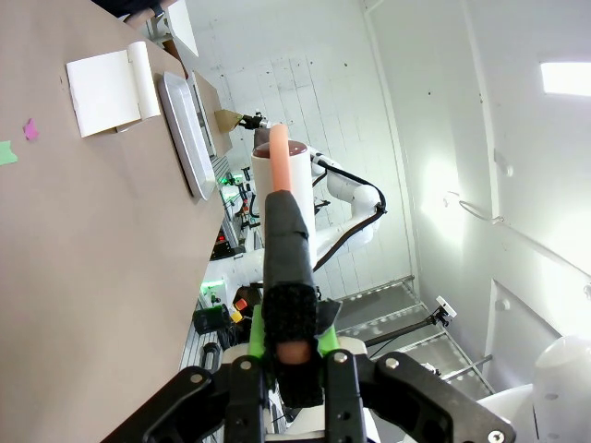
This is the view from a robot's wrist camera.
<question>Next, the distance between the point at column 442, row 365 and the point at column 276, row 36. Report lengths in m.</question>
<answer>4.30 m</answer>
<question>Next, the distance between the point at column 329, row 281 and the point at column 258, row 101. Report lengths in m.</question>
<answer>2.61 m</answer>
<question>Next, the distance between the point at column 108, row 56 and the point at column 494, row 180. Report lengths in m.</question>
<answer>2.68 m</answer>
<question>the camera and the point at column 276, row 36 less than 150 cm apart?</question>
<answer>no</answer>
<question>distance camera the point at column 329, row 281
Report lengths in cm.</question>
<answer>468 cm</answer>
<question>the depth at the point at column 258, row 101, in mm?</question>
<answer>3875 mm</answer>
